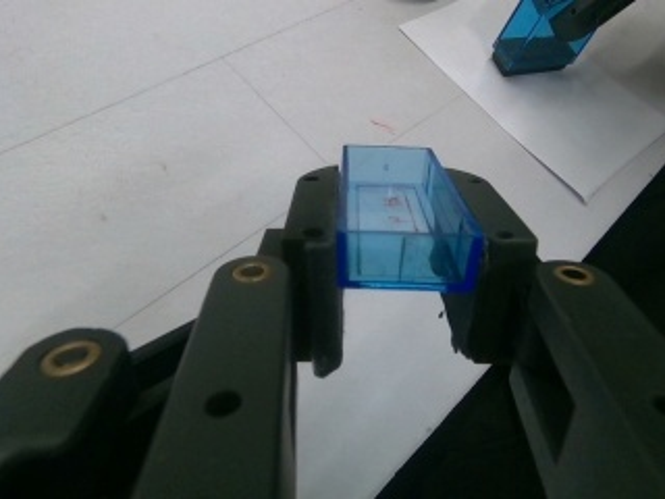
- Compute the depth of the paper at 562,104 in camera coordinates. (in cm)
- 26.4 cm
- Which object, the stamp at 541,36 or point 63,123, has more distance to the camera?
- The stamp at 541,36
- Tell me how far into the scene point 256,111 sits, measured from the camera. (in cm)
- 22.5 cm
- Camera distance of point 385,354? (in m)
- 0.181 m
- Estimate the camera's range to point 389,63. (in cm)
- 25.6 cm
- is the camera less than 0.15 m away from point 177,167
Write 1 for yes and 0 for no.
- 0
